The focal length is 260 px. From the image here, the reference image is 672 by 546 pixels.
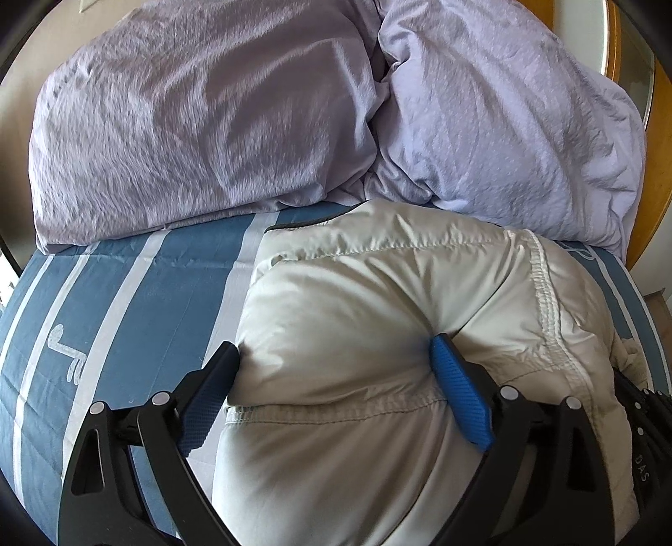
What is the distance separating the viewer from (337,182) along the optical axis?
27.3 cm

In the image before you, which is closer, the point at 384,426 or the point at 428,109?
the point at 384,426

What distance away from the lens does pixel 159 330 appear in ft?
0.588

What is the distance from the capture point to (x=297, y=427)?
85mm

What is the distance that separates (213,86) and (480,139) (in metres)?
0.262

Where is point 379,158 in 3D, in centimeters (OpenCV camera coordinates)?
(5.0, -13.1, 26.8)

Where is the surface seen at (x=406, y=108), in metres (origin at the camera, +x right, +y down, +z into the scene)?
(0.073, -0.170, 0.217)

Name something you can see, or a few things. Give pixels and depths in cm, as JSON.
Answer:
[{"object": "blue striped bed sheet", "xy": [126, 294], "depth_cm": 19.8}]

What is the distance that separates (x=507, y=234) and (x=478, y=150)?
5.82 inches

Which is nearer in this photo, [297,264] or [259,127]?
[297,264]

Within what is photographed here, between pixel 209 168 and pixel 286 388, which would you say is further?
pixel 209 168

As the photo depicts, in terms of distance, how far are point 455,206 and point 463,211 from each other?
0.015 m

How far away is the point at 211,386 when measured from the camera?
80 millimetres

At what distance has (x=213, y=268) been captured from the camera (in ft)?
0.741

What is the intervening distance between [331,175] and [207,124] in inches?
5.55

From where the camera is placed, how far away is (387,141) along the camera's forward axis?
0.835ft

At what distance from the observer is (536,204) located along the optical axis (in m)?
0.235

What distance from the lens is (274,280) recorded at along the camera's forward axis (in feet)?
0.384
